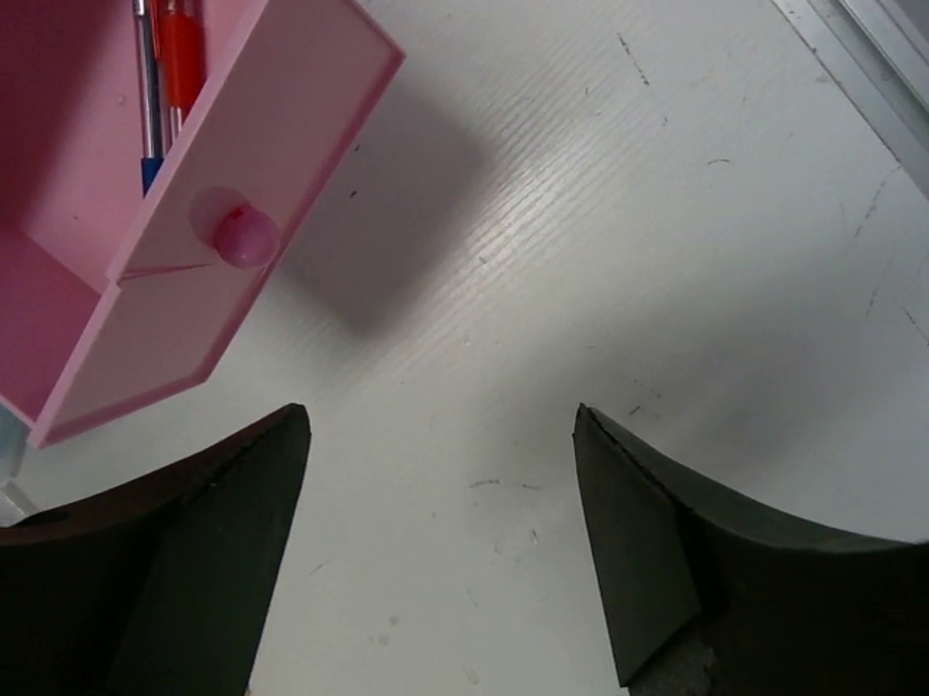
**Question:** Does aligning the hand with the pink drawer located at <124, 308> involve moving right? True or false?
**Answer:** False

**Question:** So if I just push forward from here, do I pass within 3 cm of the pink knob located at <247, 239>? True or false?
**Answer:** False

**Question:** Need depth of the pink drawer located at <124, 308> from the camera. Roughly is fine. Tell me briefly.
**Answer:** About 15 cm.

